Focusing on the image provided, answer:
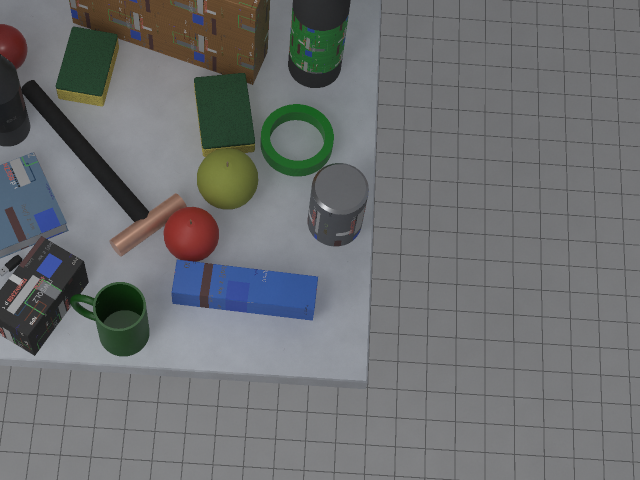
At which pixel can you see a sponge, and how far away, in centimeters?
[224,113], 196.4 centimeters

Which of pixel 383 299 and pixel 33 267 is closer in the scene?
pixel 33 267

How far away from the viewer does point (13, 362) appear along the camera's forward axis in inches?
72.65

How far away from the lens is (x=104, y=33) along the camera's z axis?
78.72 inches

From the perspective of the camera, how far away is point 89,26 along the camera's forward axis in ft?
6.68

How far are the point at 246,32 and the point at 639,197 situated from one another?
1288 mm

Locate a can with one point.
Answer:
(337, 204)

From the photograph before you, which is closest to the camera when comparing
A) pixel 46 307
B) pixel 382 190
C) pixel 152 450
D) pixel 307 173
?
pixel 46 307

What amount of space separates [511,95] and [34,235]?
140.4 centimetres

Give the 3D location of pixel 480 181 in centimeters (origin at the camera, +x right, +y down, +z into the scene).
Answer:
(32.8, -11.9, 292.2)

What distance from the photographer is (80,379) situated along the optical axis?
2.70 m

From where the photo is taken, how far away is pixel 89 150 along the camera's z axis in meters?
1.93

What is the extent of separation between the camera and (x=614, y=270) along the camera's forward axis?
2.86 meters

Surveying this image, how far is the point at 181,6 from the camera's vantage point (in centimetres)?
190.0

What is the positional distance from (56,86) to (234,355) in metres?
0.45

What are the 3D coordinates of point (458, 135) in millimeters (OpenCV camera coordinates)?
(287, -216, 2963)

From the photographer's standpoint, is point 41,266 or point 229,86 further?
point 229,86

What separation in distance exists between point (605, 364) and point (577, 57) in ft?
2.27

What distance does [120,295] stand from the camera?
5.966ft
